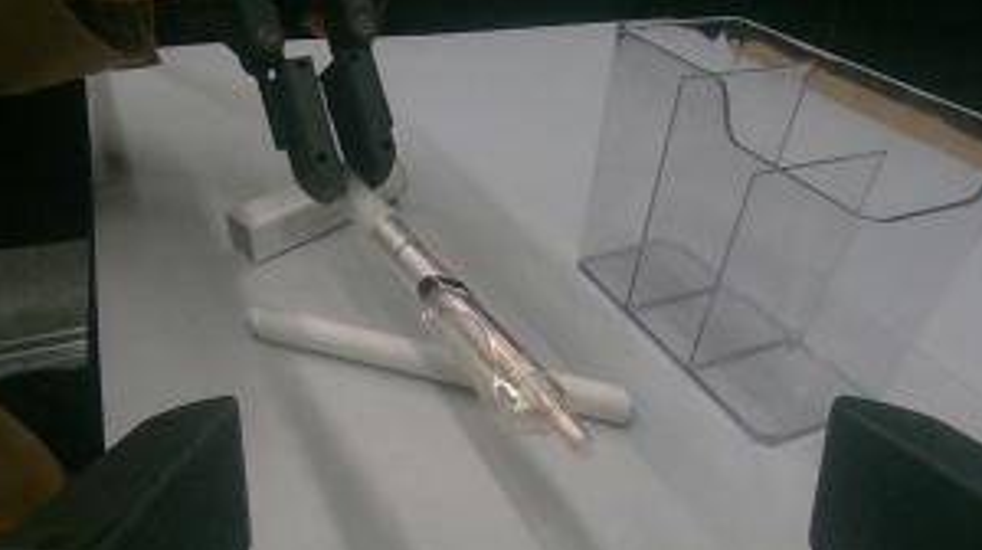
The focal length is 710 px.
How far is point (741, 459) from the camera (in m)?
0.240
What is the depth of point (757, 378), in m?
0.237
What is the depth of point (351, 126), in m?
0.222
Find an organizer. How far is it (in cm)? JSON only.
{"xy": [800, 191], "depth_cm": 20.1}
